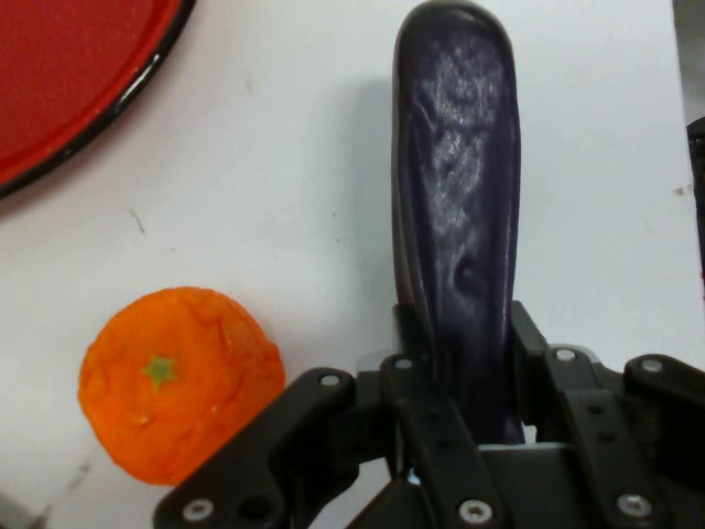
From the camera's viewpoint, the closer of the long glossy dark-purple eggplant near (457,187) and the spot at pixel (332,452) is the spot at pixel (332,452).
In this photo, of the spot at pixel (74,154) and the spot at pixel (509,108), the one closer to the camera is the spot at pixel (509,108).
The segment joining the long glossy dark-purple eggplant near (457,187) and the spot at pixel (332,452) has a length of 7.7 centimetres.
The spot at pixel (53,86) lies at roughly 25.7 centimetres from the camera.
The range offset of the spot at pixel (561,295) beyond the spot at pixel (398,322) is 5.5 centimetres.
